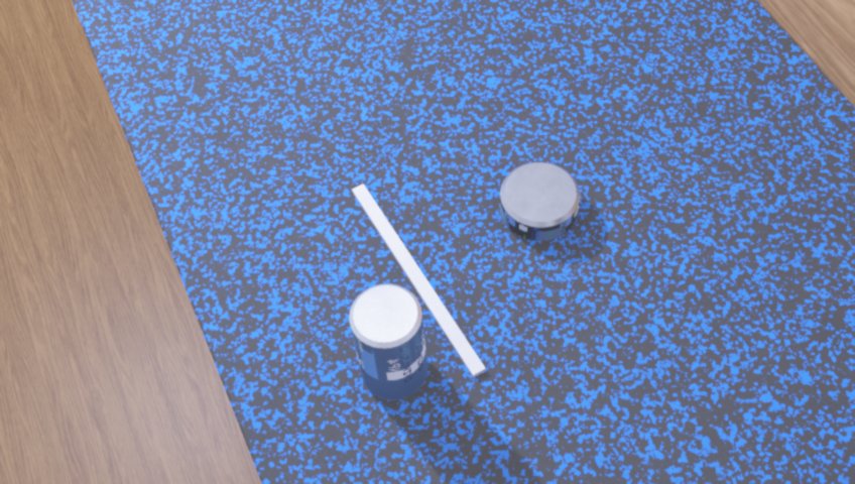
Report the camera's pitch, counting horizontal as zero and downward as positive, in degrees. 58 deg.
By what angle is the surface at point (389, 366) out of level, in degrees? 90 deg.
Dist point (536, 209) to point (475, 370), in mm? 187 millimeters.
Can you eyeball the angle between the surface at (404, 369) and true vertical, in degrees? 0 deg.
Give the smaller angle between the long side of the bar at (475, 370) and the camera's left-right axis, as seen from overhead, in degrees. 61 deg.
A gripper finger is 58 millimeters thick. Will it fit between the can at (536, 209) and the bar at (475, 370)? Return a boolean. True
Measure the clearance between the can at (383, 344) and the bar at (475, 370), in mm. 31 millimeters.
